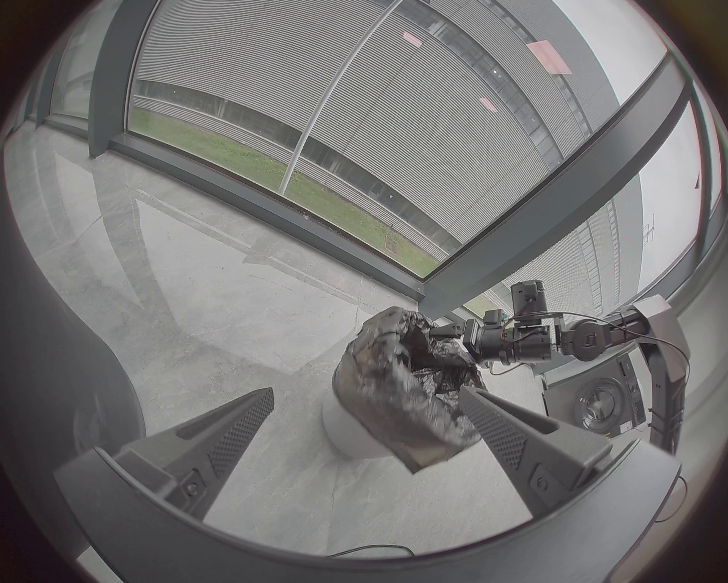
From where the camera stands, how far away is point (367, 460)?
360 millimetres

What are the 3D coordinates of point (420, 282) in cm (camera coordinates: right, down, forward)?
(20.7, -3.5, 71.2)

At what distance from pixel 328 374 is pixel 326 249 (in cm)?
37.3

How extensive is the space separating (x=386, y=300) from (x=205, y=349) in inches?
21.41

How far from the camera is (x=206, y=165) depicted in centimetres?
44.2

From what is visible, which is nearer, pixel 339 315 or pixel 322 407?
pixel 322 407

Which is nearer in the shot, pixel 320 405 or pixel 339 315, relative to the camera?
pixel 320 405

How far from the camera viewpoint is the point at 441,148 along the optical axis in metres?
0.422

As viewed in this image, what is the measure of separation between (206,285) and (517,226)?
2.567 feet

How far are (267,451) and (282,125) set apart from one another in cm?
76.0

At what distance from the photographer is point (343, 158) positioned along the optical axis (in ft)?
1.522

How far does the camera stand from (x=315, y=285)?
1.775ft

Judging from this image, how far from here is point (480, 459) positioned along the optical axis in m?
0.530

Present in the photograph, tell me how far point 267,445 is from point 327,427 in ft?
0.414

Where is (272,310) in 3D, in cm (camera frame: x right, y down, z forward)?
(-21.5, 4.2, 43.1)

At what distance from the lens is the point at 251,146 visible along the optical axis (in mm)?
431

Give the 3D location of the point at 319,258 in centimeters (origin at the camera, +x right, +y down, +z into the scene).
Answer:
(-14.1, -10.4, 59.7)

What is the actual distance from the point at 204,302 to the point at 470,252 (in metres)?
0.709

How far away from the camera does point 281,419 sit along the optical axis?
12.87 inches

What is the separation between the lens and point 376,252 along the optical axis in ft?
2.282
